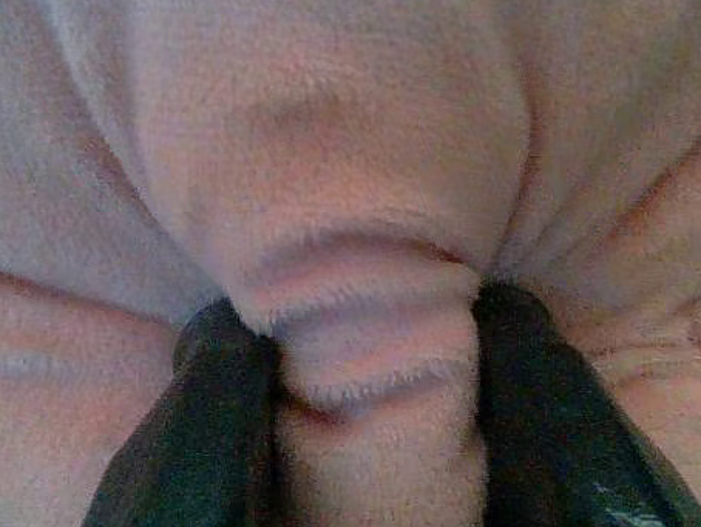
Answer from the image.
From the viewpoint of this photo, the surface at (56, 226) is 82 mm away.
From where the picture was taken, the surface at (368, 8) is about 61 mm away.
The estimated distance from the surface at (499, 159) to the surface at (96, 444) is 70 mm.
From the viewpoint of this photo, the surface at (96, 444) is 91 mm away.
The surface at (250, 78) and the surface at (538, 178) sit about 40 mm from each other.
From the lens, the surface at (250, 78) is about 61 mm away.
